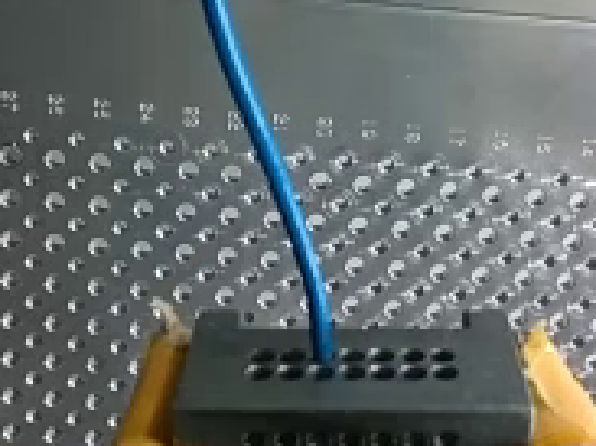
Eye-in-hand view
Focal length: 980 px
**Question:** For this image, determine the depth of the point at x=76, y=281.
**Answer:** I'd say 46.5 centimeters.

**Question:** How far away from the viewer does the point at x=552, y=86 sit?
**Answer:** It's 43.1 centimeters away.

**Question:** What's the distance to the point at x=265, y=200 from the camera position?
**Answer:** It's about 45.1 centimeters away.

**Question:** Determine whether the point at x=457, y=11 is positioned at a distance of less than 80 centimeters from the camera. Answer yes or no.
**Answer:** Yes.

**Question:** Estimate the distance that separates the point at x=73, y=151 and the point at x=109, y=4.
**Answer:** Estimated: 6.8 centimeters.

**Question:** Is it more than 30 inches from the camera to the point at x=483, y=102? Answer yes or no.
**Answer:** No.

